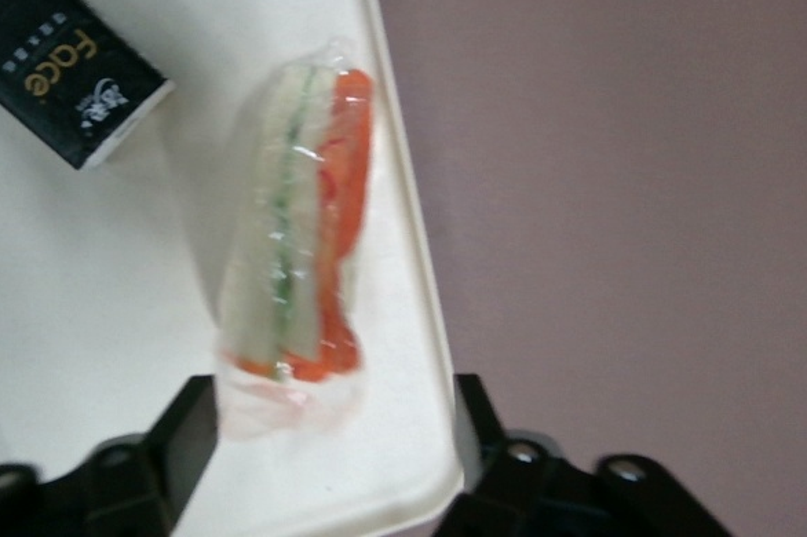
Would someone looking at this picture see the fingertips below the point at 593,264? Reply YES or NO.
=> YES.
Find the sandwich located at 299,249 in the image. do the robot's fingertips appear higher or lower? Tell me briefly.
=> In the image, the robot's fingertips appear lower than the sandwich located at 299,249.
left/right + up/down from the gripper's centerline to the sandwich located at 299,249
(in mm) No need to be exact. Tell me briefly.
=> It needs 18 mm left and 31 mm up.
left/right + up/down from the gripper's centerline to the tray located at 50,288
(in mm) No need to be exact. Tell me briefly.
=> It needs 144 mm left and 2 mm up.
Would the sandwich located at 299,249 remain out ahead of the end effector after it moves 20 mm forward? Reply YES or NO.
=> YES
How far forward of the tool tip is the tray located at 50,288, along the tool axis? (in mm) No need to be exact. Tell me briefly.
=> It's 96 mm.
